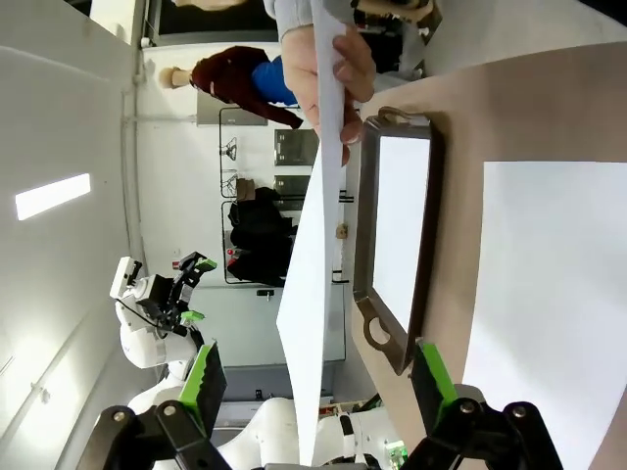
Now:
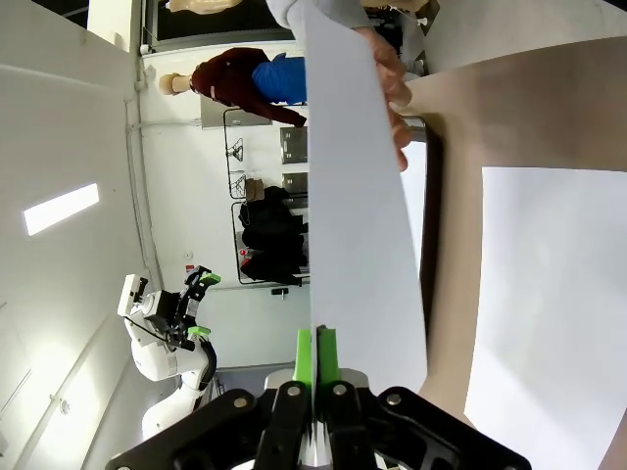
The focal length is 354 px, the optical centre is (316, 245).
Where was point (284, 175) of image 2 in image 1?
[276, 177]
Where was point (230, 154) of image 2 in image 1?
[224, 152]
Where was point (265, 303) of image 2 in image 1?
[250, 303]
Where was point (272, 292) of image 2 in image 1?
[258, 293]
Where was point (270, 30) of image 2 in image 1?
[271, 32]
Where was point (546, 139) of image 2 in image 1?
[547, 134]
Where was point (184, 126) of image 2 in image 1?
[179, 122]
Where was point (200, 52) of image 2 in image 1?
[200, 49]
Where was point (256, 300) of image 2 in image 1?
[241, 300]
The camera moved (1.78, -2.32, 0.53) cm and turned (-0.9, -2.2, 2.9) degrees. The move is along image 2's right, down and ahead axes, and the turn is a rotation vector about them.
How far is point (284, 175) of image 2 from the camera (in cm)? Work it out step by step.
In image 1: (276, 177)
Lens distortion: small
Without the rotation = (276, 177) rotated by (0.9, 2.2, -2.9) degrees = (286, 173)
Disparity in x = 286 - 284 = 2 px, too small to triangulate
Estimated depth: about 405.1 cm
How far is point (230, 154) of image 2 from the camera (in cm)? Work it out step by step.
In image 1: (224, 152)
Lens distortion: small
Without the rotation = (224, 152) rotated by (0.9, 2.2, -2.9) degrees = (233, 151)
Disparity in x = 233 - 230 = 3 px, too small to triangulate
Estimated depth: about 389.1 cm
